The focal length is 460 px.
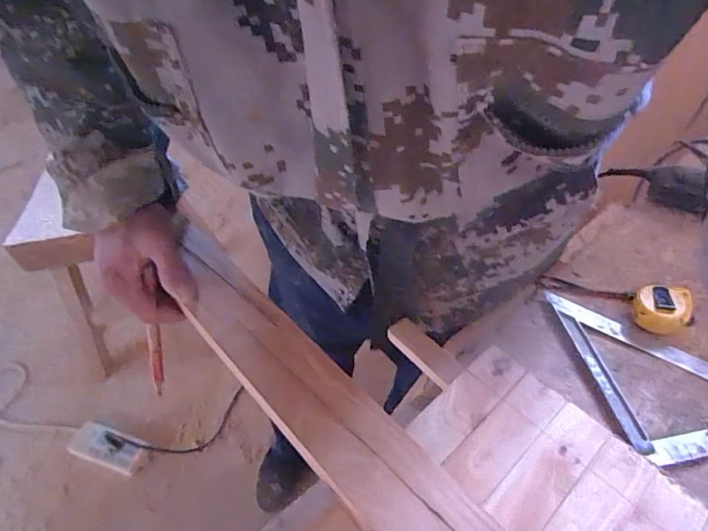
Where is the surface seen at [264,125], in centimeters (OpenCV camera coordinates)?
(-4.5, -7.2, 24.1)

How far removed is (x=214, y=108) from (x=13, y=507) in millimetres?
1281

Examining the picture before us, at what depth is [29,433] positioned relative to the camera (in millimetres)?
1225

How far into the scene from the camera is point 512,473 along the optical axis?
0.339 metres

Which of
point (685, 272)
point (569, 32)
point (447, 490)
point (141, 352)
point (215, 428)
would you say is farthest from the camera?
point (141, 352)

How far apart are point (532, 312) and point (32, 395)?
135.0cm

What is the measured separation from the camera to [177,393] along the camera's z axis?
4.045 ft

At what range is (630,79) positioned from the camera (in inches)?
6.26

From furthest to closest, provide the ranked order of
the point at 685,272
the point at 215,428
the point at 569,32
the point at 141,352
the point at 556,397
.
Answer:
the point at 141,352 > the point at 215,428 > the point at 685,272 > the point at 556,397 > the point at 569,32

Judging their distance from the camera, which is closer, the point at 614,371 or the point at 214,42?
the point at 214,42

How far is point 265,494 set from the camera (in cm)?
103.4

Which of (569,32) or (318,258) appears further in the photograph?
(318,258)

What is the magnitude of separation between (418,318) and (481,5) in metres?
0.394

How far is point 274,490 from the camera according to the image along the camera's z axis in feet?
3.409

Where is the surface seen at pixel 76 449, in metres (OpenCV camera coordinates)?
(-0.661, 0.442, 1.158)

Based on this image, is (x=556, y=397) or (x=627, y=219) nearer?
(x=556, y=397)

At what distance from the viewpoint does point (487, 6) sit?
150mm

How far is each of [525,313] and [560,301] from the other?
0.147ft

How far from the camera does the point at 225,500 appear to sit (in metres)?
1.040

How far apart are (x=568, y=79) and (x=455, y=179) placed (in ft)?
0.348

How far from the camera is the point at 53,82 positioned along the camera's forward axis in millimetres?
390

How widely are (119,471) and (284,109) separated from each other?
1146 millimetres

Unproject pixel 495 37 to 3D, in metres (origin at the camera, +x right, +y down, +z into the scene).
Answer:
(0.051, -0.081, 0.161)
